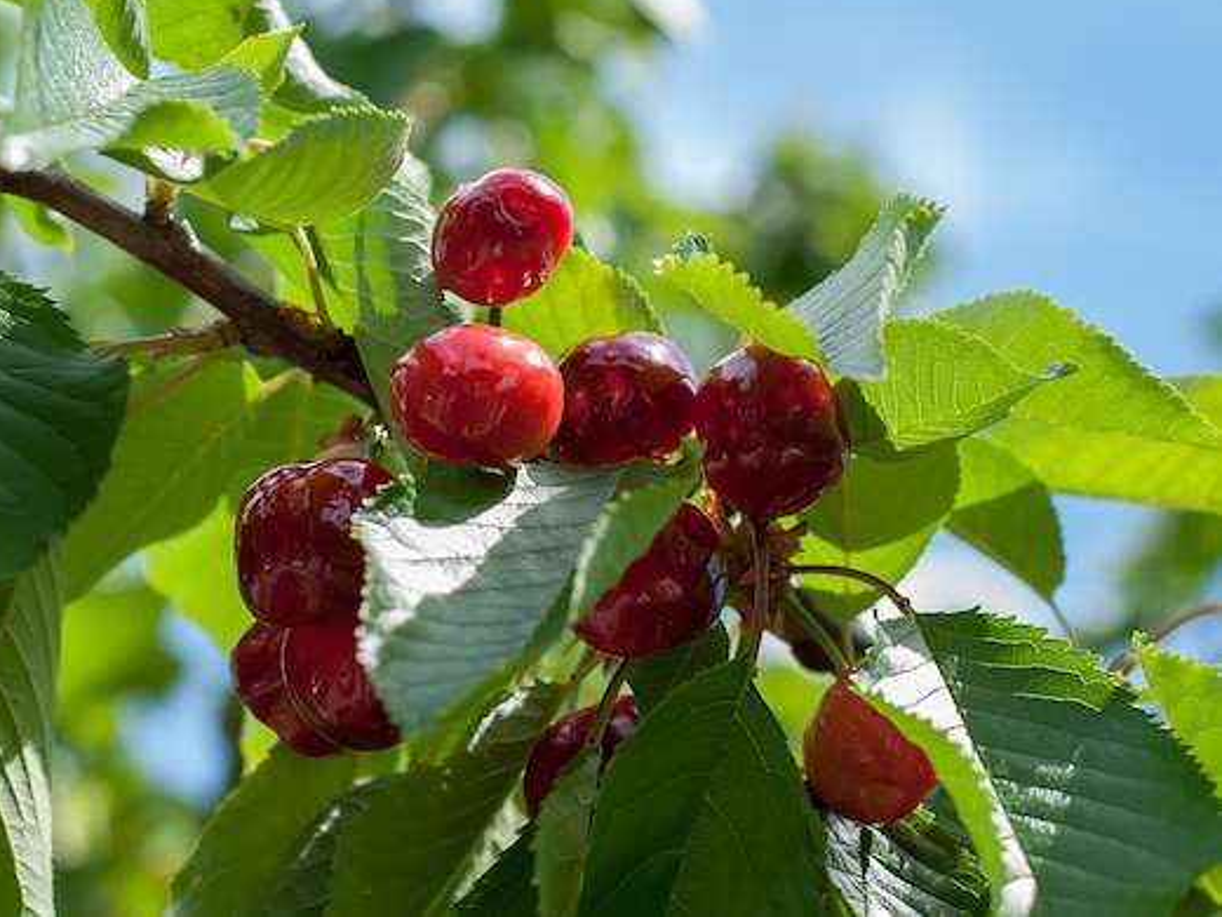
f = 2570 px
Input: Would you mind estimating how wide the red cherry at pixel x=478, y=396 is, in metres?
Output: From the image, the width of the red cherry at pixel x=478, y=396 is estimated at 0.023 metres.
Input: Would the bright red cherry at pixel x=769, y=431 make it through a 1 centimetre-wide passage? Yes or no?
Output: no
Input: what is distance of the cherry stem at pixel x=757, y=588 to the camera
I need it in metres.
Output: The cherry stem at pixel x=757, y=588 has a depth from the camera of 0.368 metres.
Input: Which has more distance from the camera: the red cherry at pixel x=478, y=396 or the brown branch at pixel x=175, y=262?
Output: Looking at the brown branch at pixel x=175, y=262 and the red cherry at pixel x=478, y=396, the one further back is the brown branch.
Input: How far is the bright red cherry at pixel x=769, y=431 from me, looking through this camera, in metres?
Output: From the lens, the bright red cherry at pixel x=769, y=431 is about 0.357 metres away.
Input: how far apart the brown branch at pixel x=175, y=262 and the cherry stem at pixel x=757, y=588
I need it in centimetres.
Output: distance from the brown branch at pixel x=175, y=262 to the cherry stem at pixel x=757, y=588 is roughly 10.5 centimetres
